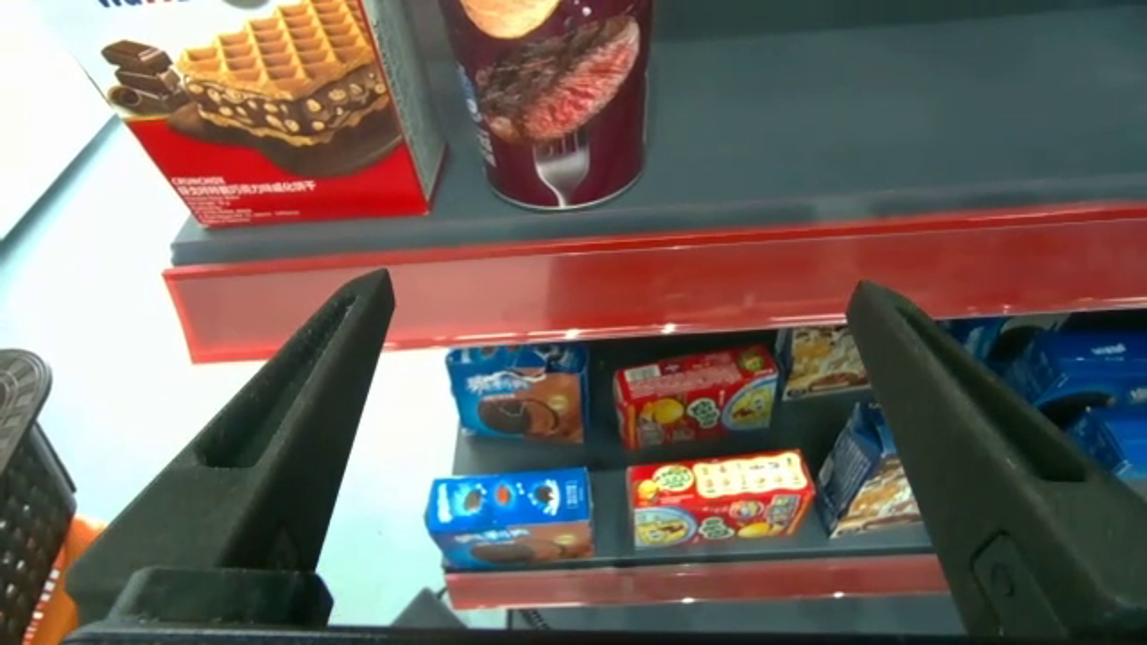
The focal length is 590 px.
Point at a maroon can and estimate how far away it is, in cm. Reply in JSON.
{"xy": [551, 54], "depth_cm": 17.8}
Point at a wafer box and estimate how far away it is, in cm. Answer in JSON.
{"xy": [264, 90], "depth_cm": 18.6}
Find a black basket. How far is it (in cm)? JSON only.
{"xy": [38, 490], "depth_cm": 24.7}
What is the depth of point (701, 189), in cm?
22.6
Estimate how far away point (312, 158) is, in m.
0.204
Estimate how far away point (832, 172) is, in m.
0.229
